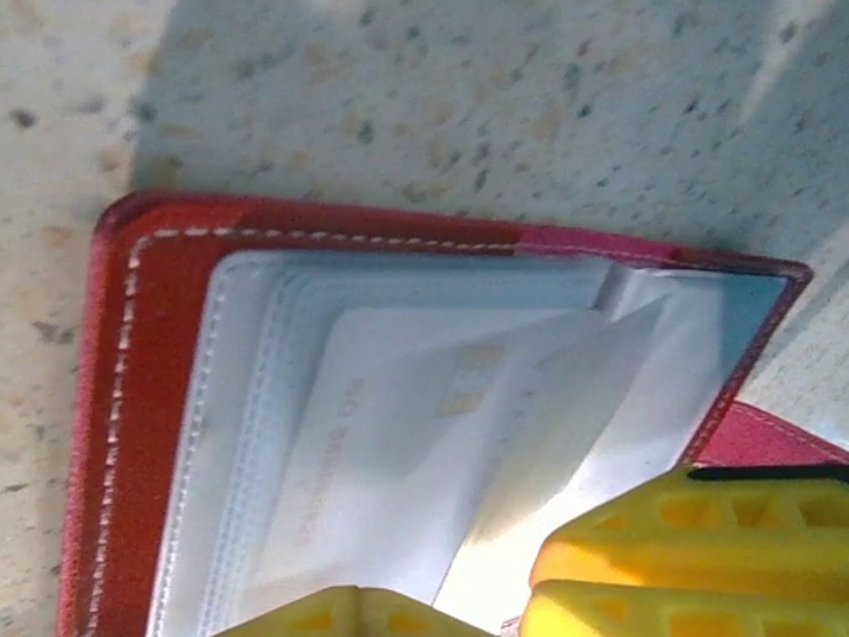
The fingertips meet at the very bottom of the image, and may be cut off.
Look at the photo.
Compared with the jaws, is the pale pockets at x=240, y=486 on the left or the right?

left

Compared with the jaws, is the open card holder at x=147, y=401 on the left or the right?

left

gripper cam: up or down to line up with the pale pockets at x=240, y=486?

up

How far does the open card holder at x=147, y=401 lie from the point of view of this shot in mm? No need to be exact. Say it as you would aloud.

seventy-two millimetres

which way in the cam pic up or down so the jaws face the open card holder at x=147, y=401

up

